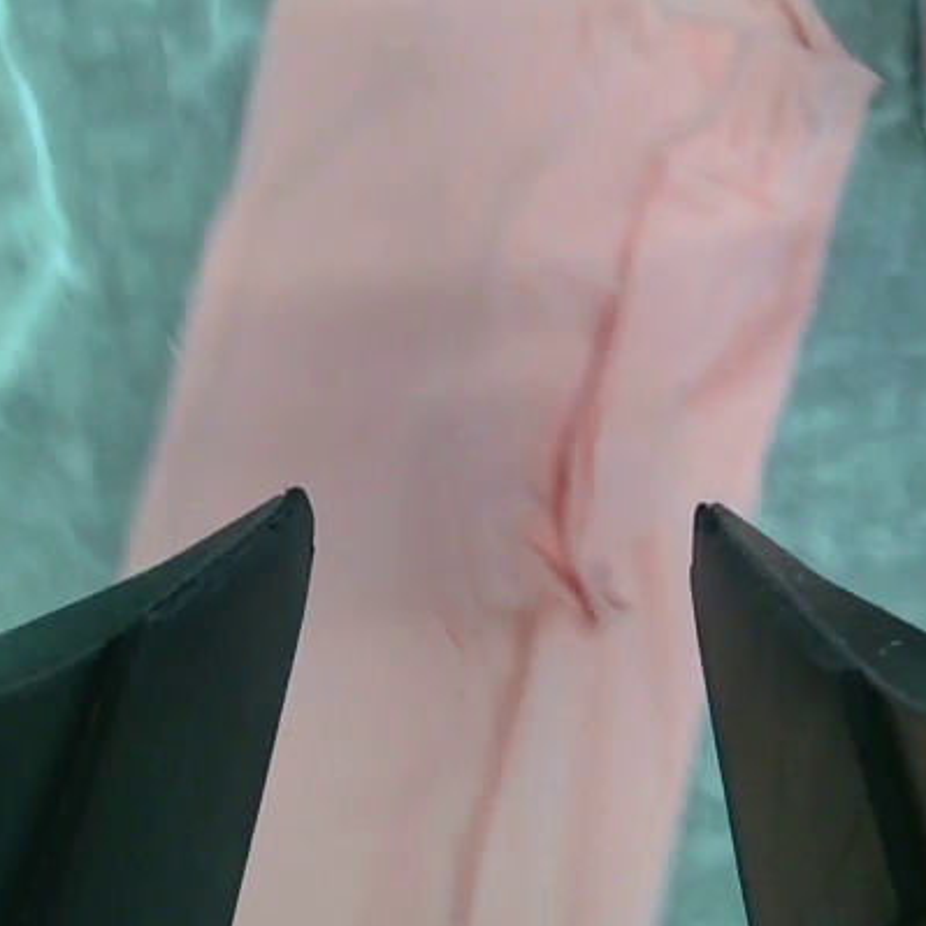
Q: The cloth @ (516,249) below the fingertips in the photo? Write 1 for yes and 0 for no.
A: 0
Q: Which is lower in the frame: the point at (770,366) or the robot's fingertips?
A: the robot's fingertips
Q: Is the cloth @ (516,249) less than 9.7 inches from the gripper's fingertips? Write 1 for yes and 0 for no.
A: 1
